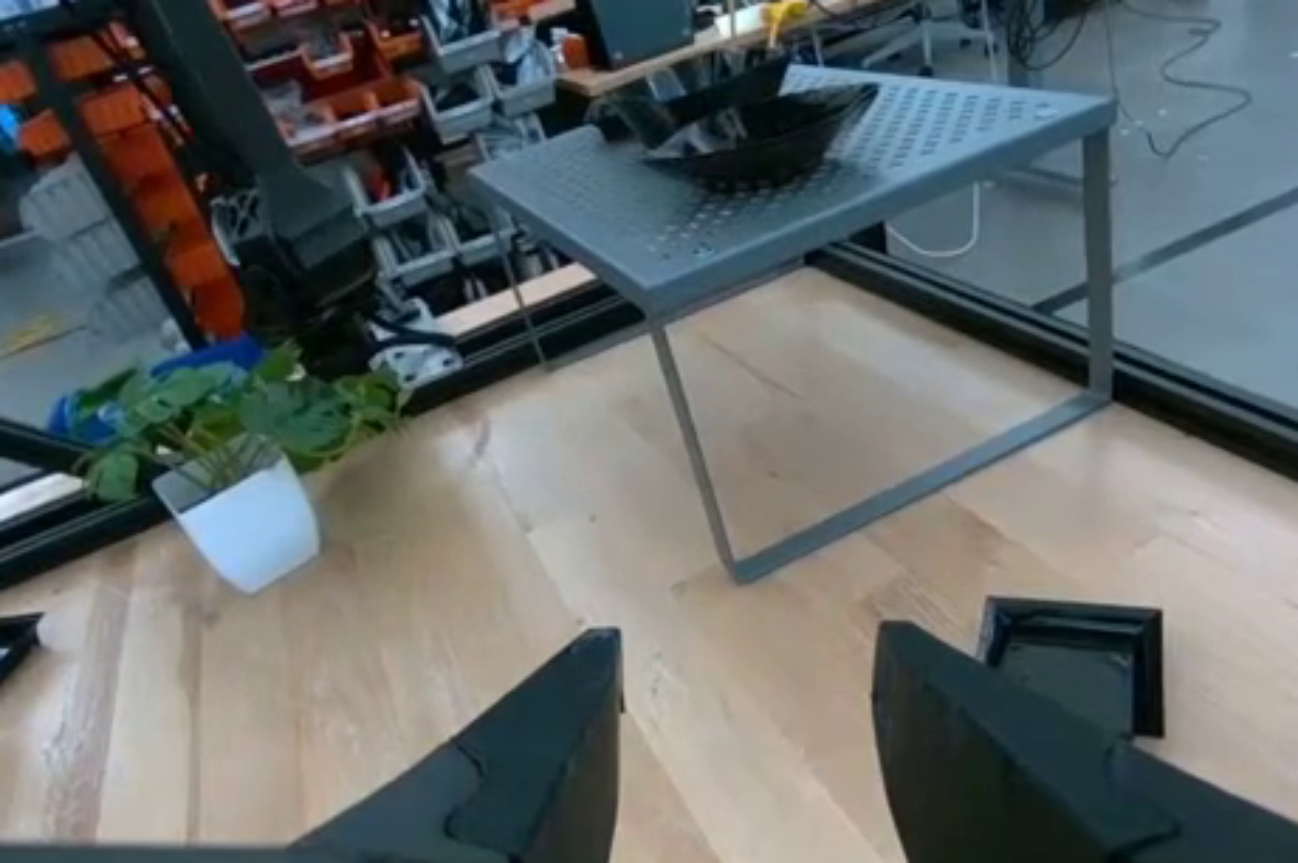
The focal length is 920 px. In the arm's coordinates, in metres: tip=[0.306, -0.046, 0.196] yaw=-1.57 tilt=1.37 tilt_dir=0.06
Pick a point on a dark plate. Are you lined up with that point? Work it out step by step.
Dark plate: at (737, 119)
Spot straight below the gripper: below the image
Error right in the image ≈ 0.027 m
Error up in the image ≈ 0.370 m
Image right, in the arm's axes = (cos(yaw), sin(yaw)) = (cos(-1.57), sin(-1.57)) = (0.001, -1.000)
Image up, in the arm's axes = (-sin(yaw), cos(yaw)) = (1.000, 0.001)
Move = error right · image right + error up · image up = 0.027 · (0.001, -1.000) + 0.370 · (1.000, 0.001) = (0.370, -0.027) m
New position = tip + move = (0.306, -0.046) + (0.370, -0.027) = (0.676, -0.073) m
Distance to move = √(0.370² + (-0.027)²) = 0.371 m
Lined up (within 0.02 m)? 0.371 ≥ 0.02, so no
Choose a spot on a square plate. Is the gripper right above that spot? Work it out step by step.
Square plate: at (1070, 664)
Spot straight below the gripper: below the image
Error right in the image ≈ 0.095 m
Error up in the image ≈ 0.173 m
Image right, in the arm's axes = (cos(yaw), sin(yaw)) = (cos(-1.57), sin(-1.57)) = (0.001, -1.000)
Image up, in the arm's axes = (-sin(yaw), cos(yaw)) = (1.000, 0.001)
Move = error right · image right + error up · image up = 0.095 · (0.001, -1.000) + 0.173 · (1.000, 0.001) = (0.173, -0.095) m
New position = tip + move = (0.306, -0.046) + (0.173, -0.095) = (0.479, -0.141) m
Distance to move = √(0.173² + (-0.095)²) = 0.197 m
Lined up (within 0.02 m)? 0.197 ≥ 0.02, so no
